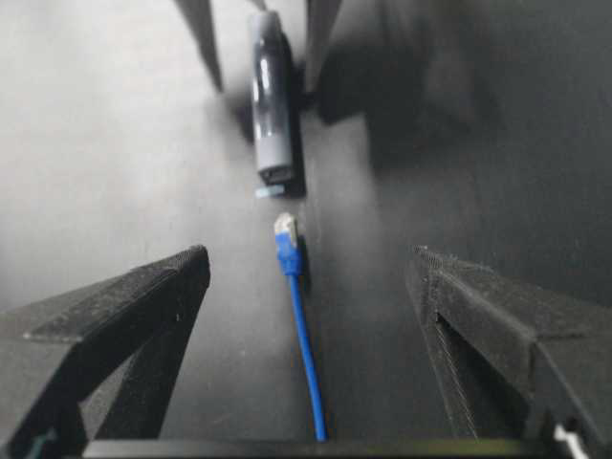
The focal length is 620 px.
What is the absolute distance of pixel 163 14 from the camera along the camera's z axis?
46.0 cm

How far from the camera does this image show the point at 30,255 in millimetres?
388

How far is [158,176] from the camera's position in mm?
397

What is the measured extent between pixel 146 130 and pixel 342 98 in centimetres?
13.2

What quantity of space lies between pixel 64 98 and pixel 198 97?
102 millimetres

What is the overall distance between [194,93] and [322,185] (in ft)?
0.394

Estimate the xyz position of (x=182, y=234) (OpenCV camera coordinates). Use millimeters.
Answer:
(-72, -2, 374)

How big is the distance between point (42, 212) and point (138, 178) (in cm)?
6.6

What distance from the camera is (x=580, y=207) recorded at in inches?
13.10

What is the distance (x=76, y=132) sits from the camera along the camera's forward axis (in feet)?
1.398

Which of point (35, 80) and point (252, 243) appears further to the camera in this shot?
point (35, 80)

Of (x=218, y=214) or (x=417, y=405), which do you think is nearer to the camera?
(x=417, y=405)

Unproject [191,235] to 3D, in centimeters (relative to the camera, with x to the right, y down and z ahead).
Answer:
(-6.6, -0.2, 37.2)

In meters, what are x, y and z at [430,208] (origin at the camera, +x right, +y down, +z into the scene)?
(0.072, -0.017, 0.350)

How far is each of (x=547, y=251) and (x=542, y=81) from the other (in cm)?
11.2

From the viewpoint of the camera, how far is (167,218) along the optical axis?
381mm

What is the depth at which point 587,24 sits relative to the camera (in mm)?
385

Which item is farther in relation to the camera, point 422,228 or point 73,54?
point 73,54

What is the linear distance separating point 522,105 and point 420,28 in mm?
89

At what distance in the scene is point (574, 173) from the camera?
342mm

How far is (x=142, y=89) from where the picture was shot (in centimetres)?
43.2
